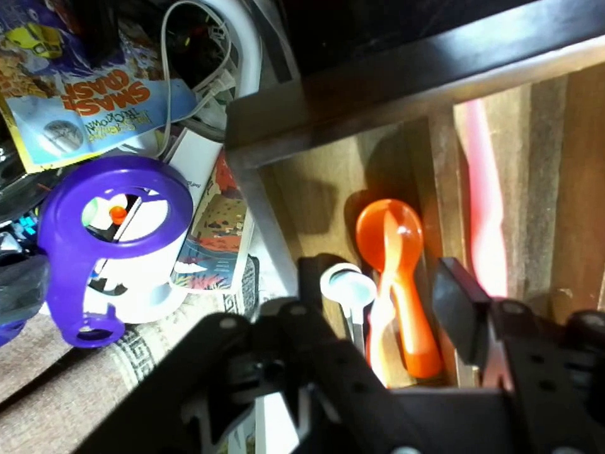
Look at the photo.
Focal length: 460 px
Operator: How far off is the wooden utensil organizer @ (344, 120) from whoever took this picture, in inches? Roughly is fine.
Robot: About 6 inches.
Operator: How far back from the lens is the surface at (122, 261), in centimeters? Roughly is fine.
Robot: About 75 centimeters.
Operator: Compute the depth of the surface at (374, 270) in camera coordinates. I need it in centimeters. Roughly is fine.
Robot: About 24 centimeters.
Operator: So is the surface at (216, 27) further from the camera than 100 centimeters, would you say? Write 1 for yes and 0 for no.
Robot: 0
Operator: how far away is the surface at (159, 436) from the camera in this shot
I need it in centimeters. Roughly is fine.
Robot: About 8 centimeters.
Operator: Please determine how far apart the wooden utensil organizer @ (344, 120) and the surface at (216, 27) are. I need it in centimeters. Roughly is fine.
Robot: About 57 centimeters.
